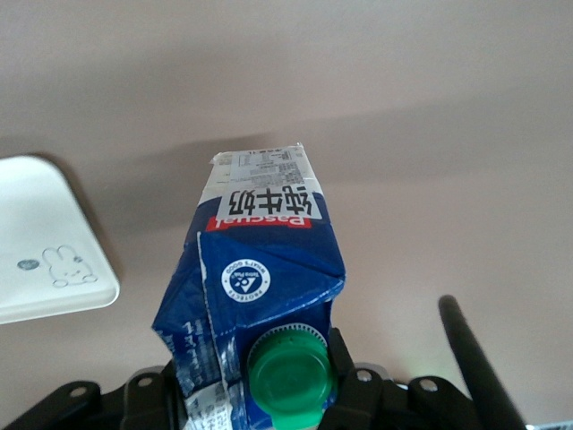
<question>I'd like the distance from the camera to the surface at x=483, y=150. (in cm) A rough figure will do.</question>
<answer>Depth: 41 centimetres.</answer>
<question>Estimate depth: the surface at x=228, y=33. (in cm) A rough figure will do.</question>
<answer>Close to 33 centimetres.</answer>
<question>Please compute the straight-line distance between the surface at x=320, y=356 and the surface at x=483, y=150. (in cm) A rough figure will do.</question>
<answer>Around 38 centimetres.</answer>
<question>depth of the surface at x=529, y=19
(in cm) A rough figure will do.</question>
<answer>About 34 centimetres from the camera.</answer>
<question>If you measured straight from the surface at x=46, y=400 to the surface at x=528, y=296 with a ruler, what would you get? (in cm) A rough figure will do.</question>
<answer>Best guess: 63 centimetres.</answer>
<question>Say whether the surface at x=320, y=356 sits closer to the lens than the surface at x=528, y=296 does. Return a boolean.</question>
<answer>true</answer>
